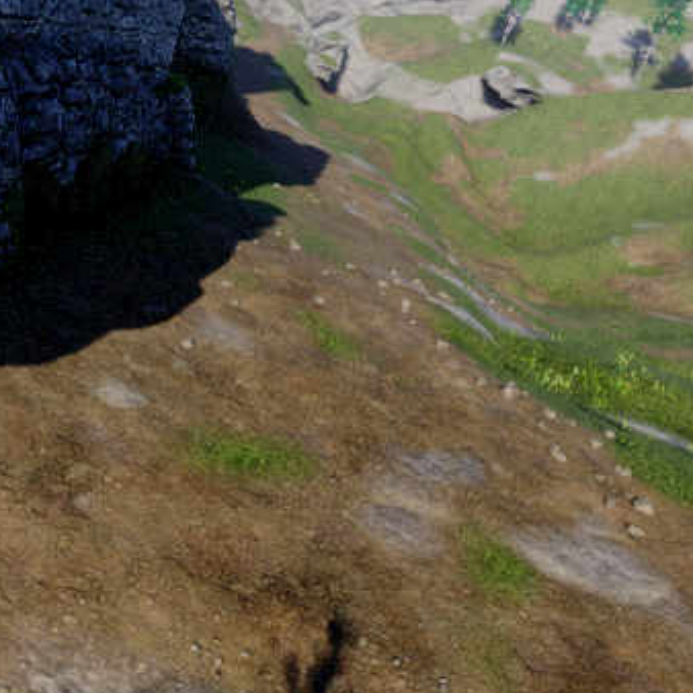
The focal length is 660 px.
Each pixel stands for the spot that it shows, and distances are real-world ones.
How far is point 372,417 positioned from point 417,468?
1.14 m

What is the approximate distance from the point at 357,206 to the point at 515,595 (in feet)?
85.6

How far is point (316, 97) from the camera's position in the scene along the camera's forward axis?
6945cm

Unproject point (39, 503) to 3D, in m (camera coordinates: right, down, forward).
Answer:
(-2.77, 1.42, 5.75)

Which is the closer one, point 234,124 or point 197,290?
point 197,290

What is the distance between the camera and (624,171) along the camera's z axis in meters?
69.3

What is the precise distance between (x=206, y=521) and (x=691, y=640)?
568 cm

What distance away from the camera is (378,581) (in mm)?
6732

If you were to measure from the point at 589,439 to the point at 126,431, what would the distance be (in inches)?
327

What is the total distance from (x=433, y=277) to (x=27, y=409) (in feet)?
55.9

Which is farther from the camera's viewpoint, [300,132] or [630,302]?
[630,302]

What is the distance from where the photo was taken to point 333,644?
5.79 metres

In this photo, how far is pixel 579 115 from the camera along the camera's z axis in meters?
73.2

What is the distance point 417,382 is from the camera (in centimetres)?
1129

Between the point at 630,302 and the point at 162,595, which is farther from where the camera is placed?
the point at 630,302

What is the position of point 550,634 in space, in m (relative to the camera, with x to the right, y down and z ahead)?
(2.16, 3.07, 6.93)

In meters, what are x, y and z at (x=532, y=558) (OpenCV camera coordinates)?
(2.26, 2.62, 8.02)

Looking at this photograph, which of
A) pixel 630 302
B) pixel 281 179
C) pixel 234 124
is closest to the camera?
pixel 281 179

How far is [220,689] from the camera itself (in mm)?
4947

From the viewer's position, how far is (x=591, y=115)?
240 ft

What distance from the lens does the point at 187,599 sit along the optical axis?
5.54 m

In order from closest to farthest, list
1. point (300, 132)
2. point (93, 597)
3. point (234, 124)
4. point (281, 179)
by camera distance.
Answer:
point (93, 597) < point (281, 179) < point (234, 124) < point (300, 132)

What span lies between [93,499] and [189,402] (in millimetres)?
2262
